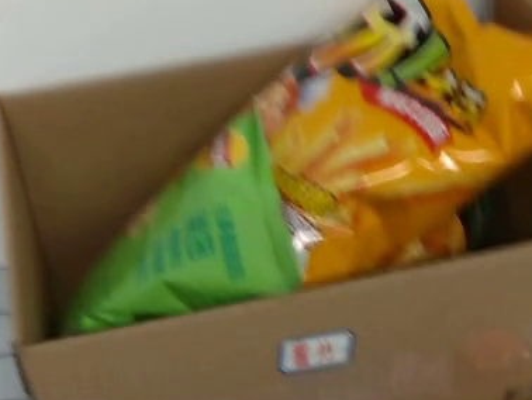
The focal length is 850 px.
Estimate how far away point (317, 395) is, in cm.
45.4
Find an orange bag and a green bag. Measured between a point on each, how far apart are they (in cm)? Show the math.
Orange bag: pixel (421, 103), depth ≈ 47.5 cm
Green bag: pixel (209, 245), depth ≈ 42.3 cm
Gap across the image ≈ 14.4 cm
Depth gap = 47.5 − 42.3 = 5.2 cm
Total distance = √(gap across the image² + depth gap²) = √(14.4² + 5.2²) = 15.3 cm
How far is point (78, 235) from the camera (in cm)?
61.7
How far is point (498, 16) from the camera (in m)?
0.543
